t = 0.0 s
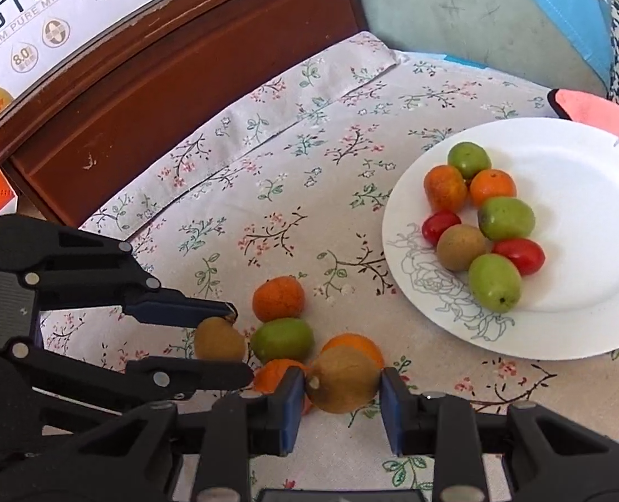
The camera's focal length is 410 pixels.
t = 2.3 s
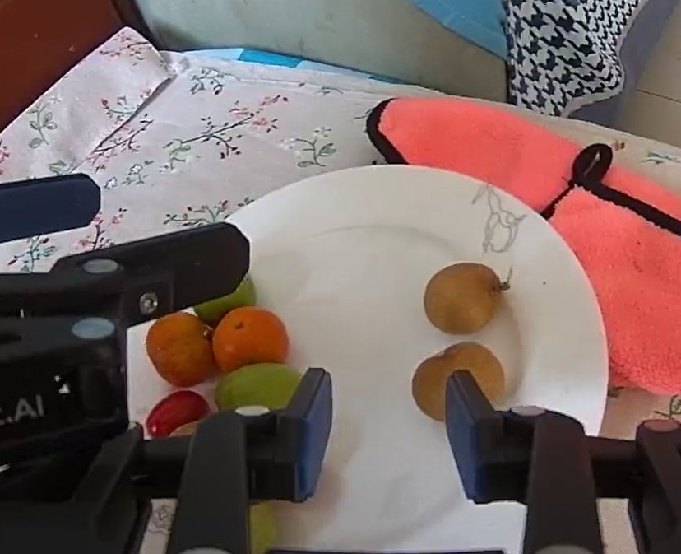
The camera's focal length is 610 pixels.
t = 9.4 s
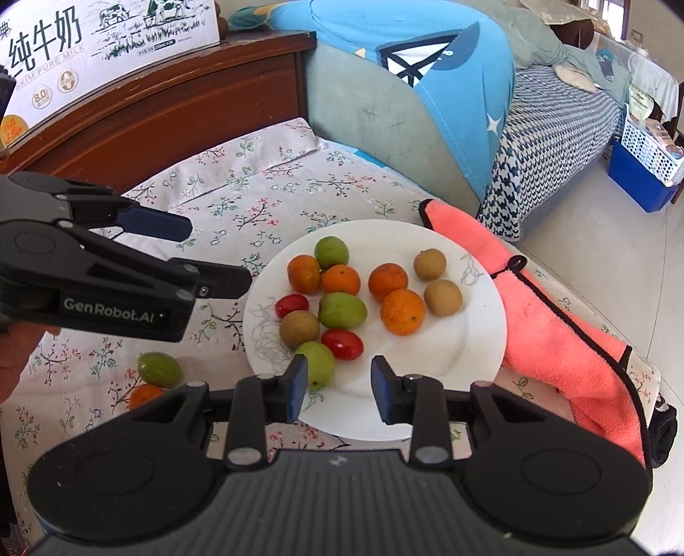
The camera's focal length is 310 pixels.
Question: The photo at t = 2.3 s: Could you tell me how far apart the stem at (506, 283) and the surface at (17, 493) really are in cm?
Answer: 19.3 cm

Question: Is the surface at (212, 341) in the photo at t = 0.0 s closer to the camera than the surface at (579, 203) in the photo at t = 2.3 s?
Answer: Yes

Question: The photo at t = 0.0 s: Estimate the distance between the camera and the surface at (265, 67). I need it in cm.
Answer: 44.6 cm

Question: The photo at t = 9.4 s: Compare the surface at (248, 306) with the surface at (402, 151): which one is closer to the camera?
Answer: The surface at (248, 306)

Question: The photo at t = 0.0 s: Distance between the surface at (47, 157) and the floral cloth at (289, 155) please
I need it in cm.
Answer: 24.7 cm

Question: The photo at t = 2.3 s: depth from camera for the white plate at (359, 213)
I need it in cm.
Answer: 27.9 cm

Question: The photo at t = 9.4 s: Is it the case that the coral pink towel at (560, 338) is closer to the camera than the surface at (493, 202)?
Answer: Yes

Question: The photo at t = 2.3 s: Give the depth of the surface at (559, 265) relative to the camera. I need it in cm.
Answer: 22.2 cm

